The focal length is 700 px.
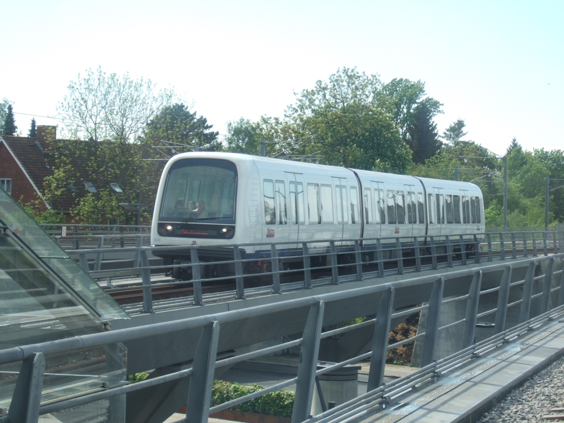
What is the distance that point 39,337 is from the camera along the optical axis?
5.67 metres

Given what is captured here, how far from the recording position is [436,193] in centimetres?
2582

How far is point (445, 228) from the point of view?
2653 cm

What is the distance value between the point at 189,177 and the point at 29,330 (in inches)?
425

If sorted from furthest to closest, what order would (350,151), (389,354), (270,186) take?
(350,151) → (389,354) → (270,186)

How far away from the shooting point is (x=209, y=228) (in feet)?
51.5

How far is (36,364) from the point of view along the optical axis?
245 cm

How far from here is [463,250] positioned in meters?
24.0

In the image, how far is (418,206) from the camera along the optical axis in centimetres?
2442

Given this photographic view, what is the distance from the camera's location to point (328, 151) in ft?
177

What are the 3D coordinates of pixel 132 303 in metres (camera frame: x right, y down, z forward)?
(-2.41, 1.49, 11.21)

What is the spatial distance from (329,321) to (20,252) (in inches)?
351

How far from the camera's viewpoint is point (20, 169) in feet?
182

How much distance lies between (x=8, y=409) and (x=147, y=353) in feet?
23.0

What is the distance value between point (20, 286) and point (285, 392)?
20.9m

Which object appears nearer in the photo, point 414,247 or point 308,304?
point 308,304

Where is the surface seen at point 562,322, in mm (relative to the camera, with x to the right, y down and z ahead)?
(4179, 1649, 10364)

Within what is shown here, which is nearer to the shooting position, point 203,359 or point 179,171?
point 203,359

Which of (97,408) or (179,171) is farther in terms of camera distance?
(179,171)

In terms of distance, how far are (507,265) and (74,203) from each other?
144ft

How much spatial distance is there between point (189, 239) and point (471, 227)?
1668cm

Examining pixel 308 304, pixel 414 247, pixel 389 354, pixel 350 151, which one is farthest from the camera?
pixel 350 151

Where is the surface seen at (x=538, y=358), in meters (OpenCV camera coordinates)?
(2.64, 1.52, 7.18)
